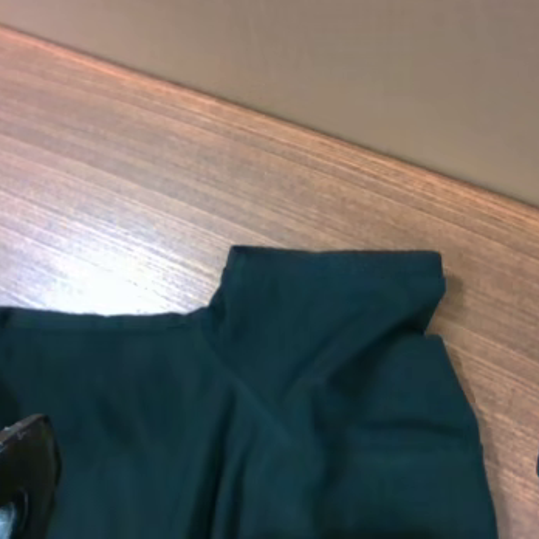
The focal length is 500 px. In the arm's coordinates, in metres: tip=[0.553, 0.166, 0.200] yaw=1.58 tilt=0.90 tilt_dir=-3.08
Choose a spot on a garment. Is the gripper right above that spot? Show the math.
Garment: pixel (260, 415)
Spot straight below the gripper: (334, 489)
Gap right in the image ≈ -0.043 m
Gap up in the image ≈ 0.040 m
Image right, in the arm's axes = (cos(yaw), sin(yaw)) = (cos(1.58), sin(1.58)) = (-0.009, 1.000)
Image up, in the arm's axes = (-sin(yaw), cos(yaw)) = (-1.000, -0.009)
Move = gap right × image right + gap up × image up = -0.043 × (-0.009, 1.000) + 0.040 × (-1.000, -0.009) = (-0.040, -0.043) m
Goal = tip + move = (0.553, 0.166) + (-0.040, -0.043) = (0.513, 0.123) m
Length of the move = √((-0.040)² + (-0.043)²) = 0.059 m
Lined up (within 0.02 m)? 0.059 ≥ 0.02, so no
